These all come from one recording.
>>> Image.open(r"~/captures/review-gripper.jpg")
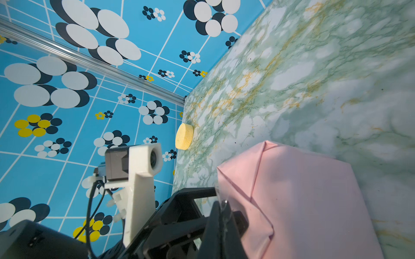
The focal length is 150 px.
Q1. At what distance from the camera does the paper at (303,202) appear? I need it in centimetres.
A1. about 10.3 cm

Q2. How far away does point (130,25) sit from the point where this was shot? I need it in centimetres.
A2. about 50.0 cm

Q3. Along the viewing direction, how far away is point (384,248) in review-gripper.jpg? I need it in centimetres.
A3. about 14.1 cm

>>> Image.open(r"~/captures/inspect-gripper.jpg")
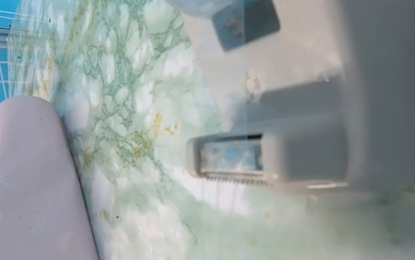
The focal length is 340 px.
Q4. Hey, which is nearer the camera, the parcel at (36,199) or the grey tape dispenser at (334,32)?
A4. the grey tape dispenser

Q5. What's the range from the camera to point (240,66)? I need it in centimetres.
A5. about 9.6 cm

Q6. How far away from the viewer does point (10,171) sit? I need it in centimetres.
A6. about 29.7 cm

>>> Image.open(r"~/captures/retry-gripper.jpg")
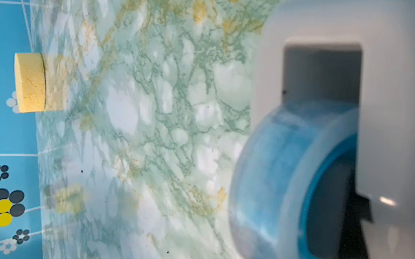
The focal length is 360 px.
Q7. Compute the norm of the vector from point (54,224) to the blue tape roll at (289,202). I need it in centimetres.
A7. about 71.3 cm

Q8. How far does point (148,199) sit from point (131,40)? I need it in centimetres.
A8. about 12.3 cm

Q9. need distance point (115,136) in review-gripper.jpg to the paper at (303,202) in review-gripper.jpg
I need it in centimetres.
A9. about 71.6 cm

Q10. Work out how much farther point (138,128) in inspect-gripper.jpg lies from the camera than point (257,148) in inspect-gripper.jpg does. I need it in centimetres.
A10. about 14.6 cm

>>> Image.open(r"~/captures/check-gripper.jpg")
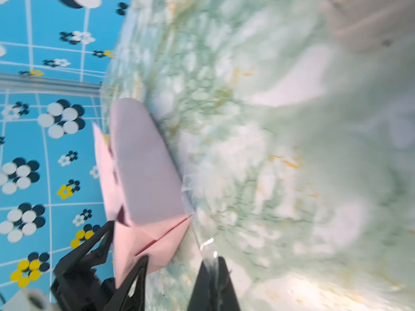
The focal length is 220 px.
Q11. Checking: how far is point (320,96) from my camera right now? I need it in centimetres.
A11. about 13.2 cm

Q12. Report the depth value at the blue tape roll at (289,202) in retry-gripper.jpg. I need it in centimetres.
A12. about 6.8 cm

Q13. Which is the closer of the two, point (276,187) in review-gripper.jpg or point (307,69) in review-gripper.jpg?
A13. point (276,187) in review-gripper.jpg

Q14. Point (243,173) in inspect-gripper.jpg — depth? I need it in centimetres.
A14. about 8.0 cm

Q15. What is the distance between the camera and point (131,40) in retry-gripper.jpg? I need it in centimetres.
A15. about 31.2 cm

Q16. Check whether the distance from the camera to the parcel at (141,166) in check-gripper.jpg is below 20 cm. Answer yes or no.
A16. no

